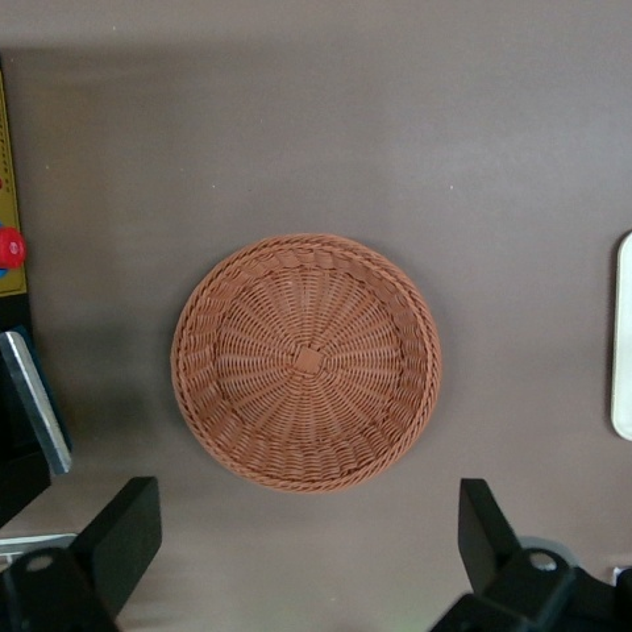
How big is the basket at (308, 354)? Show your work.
True span ≈ 29.0 cm
Edges: (171, 363), (440, 363)
Span in the image = 440 − 171 = 269 px
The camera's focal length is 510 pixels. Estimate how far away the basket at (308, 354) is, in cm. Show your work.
Depth = focal length × true span ÷ span in the image = 510 × 29.0 ÷ 269 = 55.0 cm
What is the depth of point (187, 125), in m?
0.55
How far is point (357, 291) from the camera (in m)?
0.58
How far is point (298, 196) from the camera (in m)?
0.57
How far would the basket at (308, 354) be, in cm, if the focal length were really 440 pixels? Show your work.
Depth = focal length × true span ÷ span in the image = 440 × 29.0 ÷ 269 = 47.4 cm
